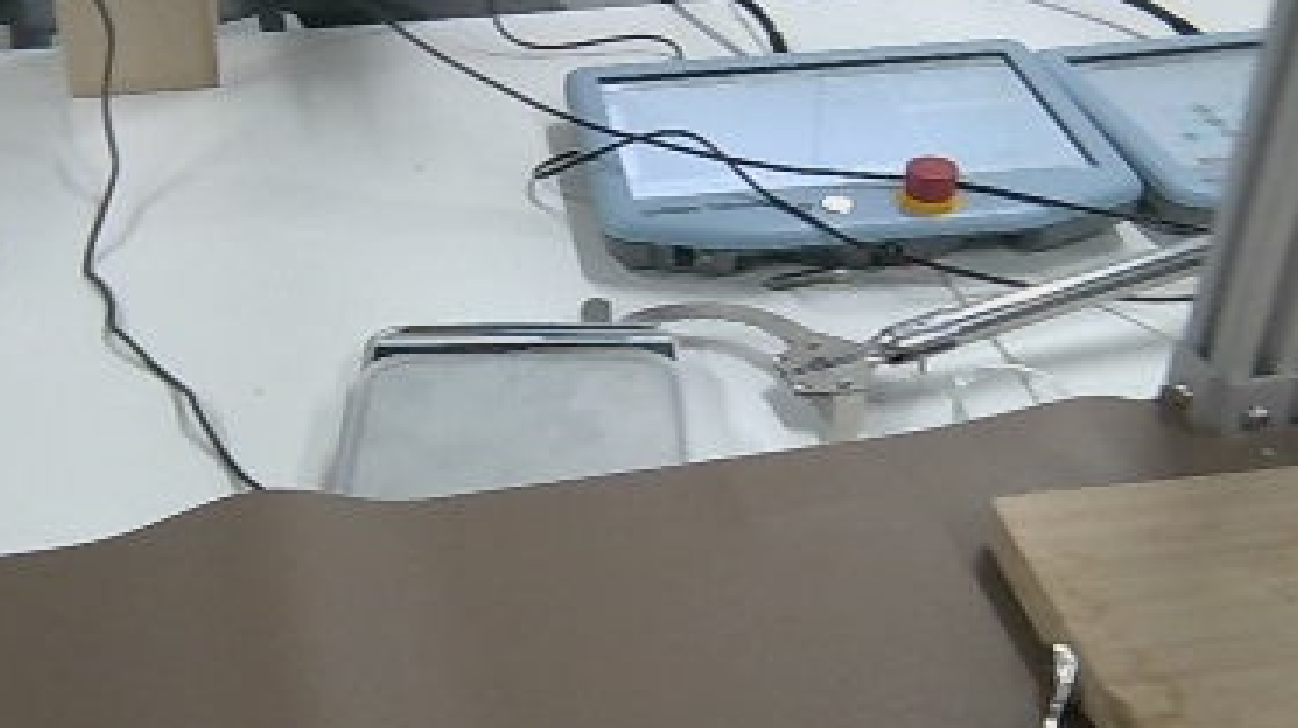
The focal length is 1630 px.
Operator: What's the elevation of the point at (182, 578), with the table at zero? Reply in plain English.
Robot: Its height is 0.0 cm.
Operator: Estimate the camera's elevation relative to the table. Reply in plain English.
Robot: It's 32.4 cm up.
